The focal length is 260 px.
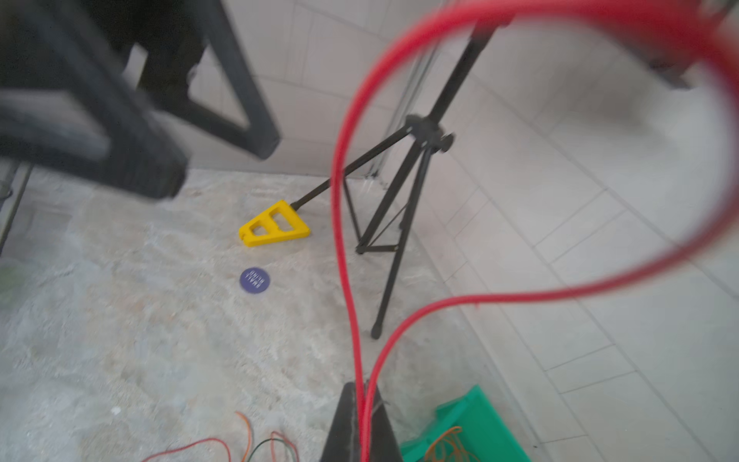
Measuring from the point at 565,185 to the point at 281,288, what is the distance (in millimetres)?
514

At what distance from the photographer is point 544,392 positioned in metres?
0.476

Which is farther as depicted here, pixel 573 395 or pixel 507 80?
pixel 507 80

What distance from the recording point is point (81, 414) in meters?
0.287

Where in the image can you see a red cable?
(340, 199)

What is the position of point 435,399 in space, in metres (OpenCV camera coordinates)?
(0.134, 0.249, 0.444)

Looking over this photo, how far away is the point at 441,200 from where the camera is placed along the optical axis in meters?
0.654

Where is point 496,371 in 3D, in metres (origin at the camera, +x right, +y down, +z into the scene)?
(0.283, 0.242, 0.528)

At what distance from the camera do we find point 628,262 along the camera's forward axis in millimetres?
372

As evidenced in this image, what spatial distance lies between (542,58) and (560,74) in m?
0.044

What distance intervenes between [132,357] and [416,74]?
784 mm

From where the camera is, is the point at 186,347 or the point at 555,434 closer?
the point at 186,347

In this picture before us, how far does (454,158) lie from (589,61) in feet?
0.857

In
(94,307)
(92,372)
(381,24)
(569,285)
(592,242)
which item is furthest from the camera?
(381,24)

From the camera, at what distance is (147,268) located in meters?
0.406

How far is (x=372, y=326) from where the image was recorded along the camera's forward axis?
1.599ft

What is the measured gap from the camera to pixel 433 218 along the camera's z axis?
0.680m

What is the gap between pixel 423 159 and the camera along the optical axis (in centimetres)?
37.9
